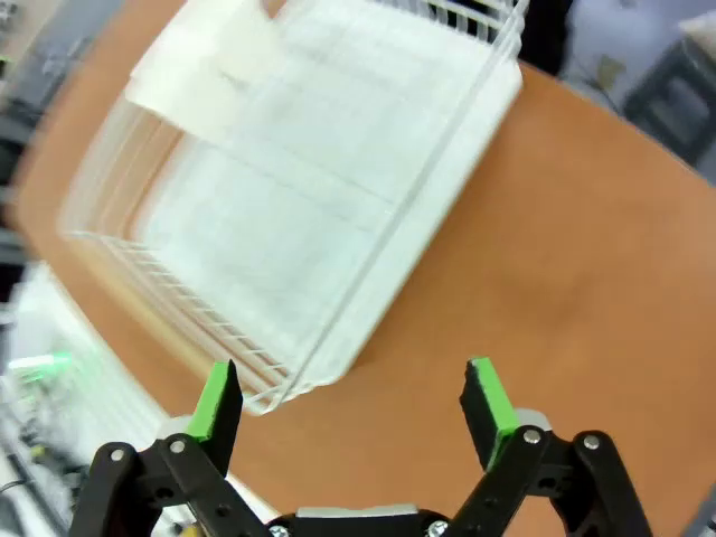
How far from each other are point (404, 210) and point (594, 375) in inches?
9.98

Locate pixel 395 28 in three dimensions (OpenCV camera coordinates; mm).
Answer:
(45, -307, 435)

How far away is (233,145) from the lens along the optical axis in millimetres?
461

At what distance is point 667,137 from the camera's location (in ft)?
2.97

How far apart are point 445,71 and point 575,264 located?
252 mm

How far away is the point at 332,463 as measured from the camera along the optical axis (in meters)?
0.39

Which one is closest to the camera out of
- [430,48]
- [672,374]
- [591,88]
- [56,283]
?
[672,374]

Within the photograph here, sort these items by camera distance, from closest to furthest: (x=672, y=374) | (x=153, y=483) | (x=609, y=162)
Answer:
(x=153, y=483), (x=672, y=374), (x=609, y=162)

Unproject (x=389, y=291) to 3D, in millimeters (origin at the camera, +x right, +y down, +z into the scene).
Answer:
(30, 14, 389)

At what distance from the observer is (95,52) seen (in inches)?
22.76

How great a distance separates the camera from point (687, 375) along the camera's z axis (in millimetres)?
320

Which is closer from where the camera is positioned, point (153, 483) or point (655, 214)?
point (153, 483)

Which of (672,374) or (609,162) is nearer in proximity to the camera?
(672,374)

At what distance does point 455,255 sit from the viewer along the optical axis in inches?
15.42

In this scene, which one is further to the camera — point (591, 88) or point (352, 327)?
point (591, 88)

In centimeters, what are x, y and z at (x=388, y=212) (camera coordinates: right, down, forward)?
(3.0, -6.5, 40.4)

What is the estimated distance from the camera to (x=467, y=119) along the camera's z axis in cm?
39.2

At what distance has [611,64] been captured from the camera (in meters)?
1.10

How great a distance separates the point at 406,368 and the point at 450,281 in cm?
9.5

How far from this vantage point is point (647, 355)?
33.5 cm

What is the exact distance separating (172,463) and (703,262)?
497 mm

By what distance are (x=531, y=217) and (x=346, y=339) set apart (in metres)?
0.22

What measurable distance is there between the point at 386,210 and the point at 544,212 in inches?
6.38
